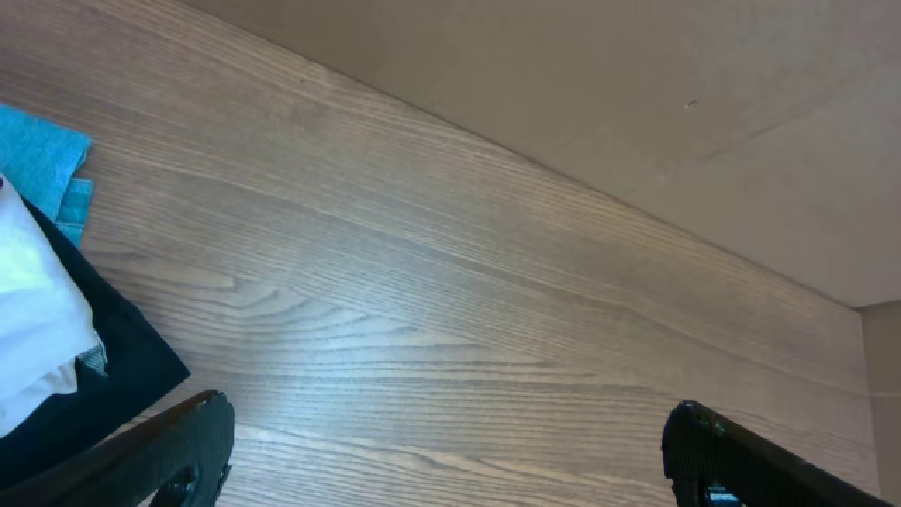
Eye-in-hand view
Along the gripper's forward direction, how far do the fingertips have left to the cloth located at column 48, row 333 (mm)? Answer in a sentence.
For the fingertips to be even with the cloth located at column 48, row 333, the arm must advance 158mm.
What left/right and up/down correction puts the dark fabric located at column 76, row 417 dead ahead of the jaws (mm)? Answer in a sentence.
Aiming the tool tip at the dark fabric located at column 76, row 417 without moving forward requires 272mm left and 178mm down.
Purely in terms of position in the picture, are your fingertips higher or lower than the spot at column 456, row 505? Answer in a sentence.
The fingertips are higher in the picture.
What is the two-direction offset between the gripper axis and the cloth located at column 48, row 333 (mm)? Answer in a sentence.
Aligning the claw with the cloth located at column 48, row 333 in the gripper frame takes 249mm left and 94mm down.
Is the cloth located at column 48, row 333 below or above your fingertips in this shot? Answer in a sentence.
The cloth located at column 48, row 333 appears above the fingertips in the shot.
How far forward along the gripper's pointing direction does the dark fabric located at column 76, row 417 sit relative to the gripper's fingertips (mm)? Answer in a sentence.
For the fingertips to be even with the dark fabric located at column 76, row 417, the arm must advance 171mm.
